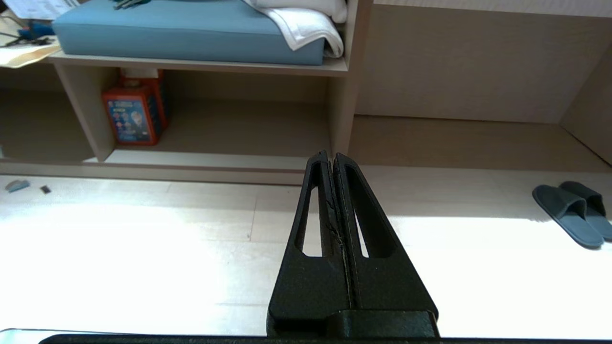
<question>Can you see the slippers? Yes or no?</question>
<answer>Yes</answer>
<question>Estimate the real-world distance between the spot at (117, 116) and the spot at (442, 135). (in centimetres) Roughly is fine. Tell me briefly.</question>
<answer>Somewhere around 132 centimeters.</answer>
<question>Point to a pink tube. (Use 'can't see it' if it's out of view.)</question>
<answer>can't see it</answer>
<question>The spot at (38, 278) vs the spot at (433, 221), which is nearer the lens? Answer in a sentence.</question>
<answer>I'd say the spot at (38, 278).</answer>
